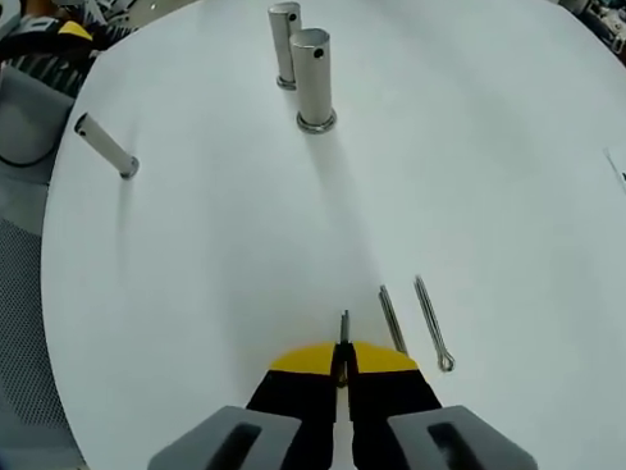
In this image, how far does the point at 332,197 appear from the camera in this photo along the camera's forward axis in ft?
0.487

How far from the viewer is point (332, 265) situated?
13.7cm

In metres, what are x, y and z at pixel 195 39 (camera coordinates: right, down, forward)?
(-0.137, -0.216, 0.224)

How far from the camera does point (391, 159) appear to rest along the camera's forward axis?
15.3cm

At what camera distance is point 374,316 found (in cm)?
12.7

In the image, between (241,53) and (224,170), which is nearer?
(224,170)

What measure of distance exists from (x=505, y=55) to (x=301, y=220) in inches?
11.05

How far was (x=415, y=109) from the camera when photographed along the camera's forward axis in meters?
0.165

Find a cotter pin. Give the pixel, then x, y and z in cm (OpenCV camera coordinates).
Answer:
[345,325], at (1.5, 4.4, 12.6)

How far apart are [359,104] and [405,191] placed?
72 millimetres

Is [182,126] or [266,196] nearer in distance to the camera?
[266,196]

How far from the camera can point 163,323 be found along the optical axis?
0.439ft

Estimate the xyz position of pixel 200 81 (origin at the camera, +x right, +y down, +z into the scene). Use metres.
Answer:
(-0.100, -0.131, 0.194)

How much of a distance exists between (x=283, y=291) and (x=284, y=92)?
138 millimetres

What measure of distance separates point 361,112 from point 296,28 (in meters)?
0.072

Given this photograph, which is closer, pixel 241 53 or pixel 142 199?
pixel 142 199

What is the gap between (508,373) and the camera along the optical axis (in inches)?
4.23

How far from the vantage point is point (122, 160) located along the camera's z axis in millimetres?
156
